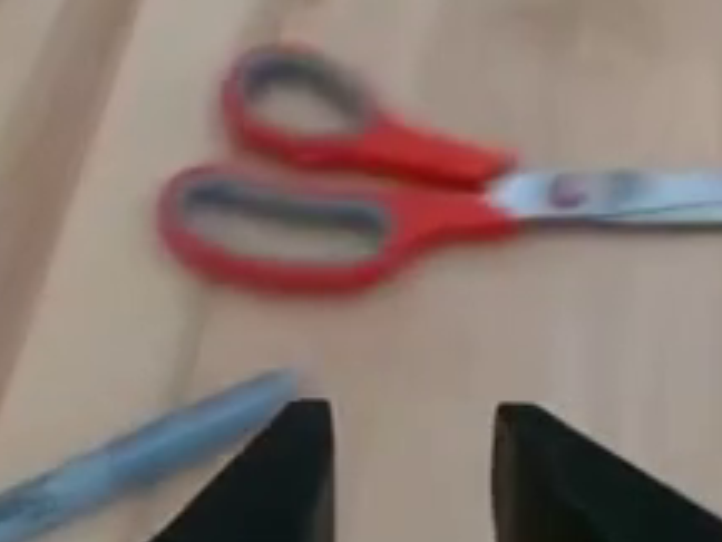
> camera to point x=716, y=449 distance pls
28.7 cm.
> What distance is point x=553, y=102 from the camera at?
33.7 cm.
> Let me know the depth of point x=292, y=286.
29.7 cm.
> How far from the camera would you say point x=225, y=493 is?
8.1 cm.
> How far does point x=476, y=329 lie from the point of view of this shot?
29.8 cm.
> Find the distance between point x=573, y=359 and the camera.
29.6 cm.
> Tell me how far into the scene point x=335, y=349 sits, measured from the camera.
29.2 cm.
